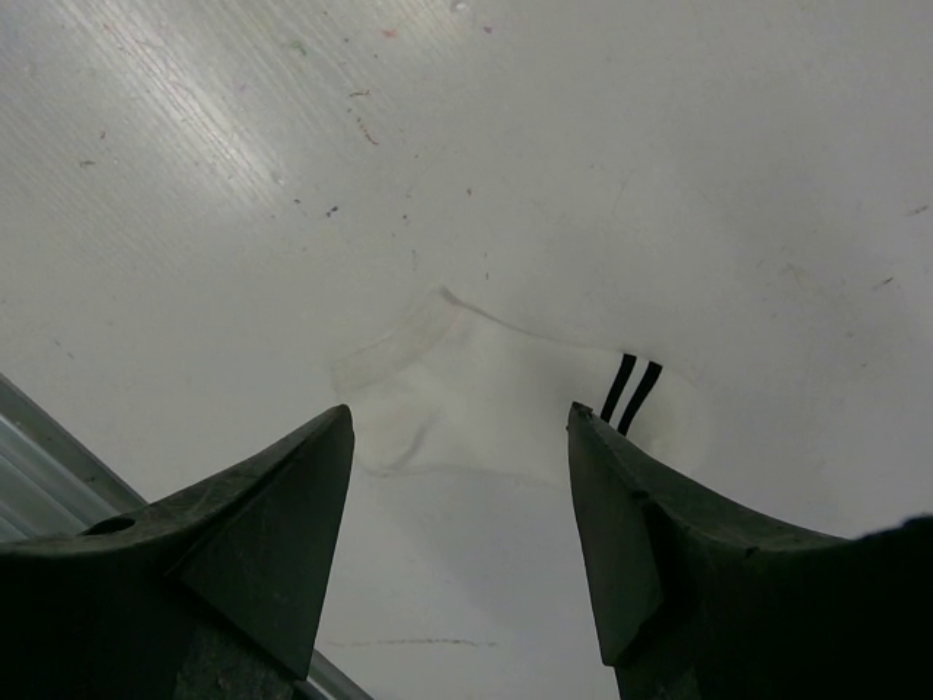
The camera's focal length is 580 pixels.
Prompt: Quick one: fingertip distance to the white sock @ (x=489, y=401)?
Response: 14.2 cm

